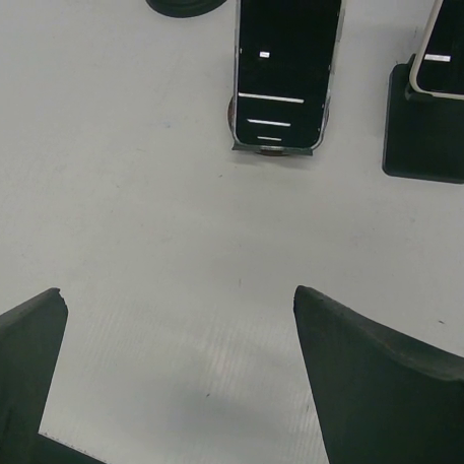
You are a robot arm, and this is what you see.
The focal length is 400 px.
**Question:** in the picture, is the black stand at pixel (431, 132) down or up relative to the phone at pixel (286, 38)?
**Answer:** down

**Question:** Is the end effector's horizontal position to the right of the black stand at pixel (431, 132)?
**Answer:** nope

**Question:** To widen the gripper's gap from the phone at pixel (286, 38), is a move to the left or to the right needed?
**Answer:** left

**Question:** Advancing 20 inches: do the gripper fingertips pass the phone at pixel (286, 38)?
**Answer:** yep

